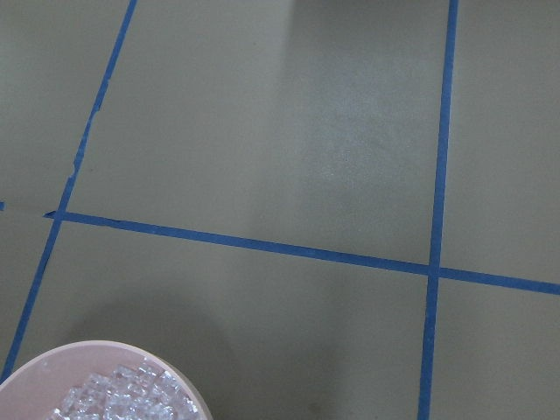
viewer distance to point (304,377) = 376 millimetres.
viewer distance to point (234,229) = 424 millimetres.
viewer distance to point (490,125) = 427 millimetres.
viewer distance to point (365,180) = 424 millimetres.
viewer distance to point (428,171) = 420 millimetres.
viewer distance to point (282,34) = 488 millimetres.
